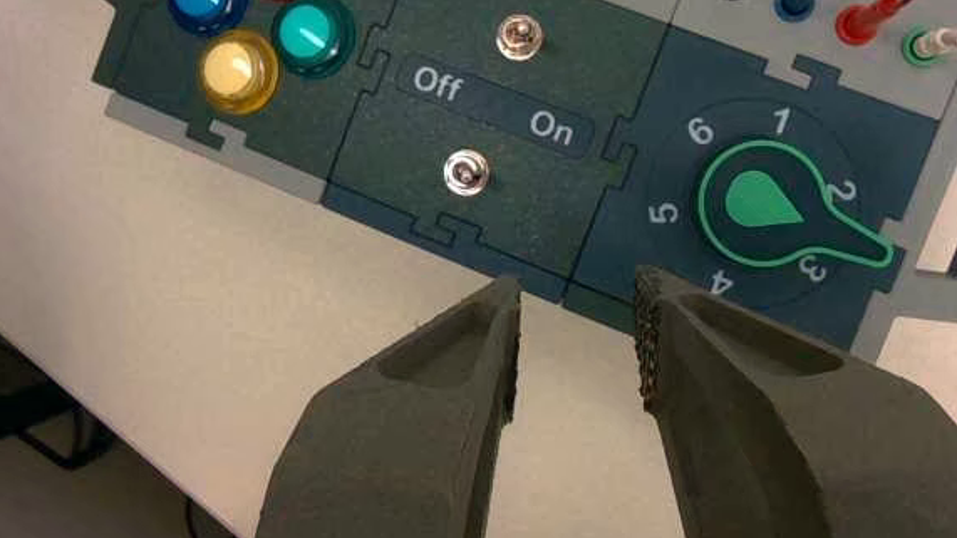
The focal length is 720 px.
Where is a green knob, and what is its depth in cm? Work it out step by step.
Location: (780, 206)
Opposite edges: (796, 150), (796, 260)
Span in pixels = 260 − 150 = 110 px
Real span ≈ 3.9 cm
Depth = focal length × real span / span in pixels = 720 × 3.9 / 110 = 25.5 cm
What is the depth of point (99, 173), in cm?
35.3
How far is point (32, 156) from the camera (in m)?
0.36
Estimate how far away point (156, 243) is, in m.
0.35
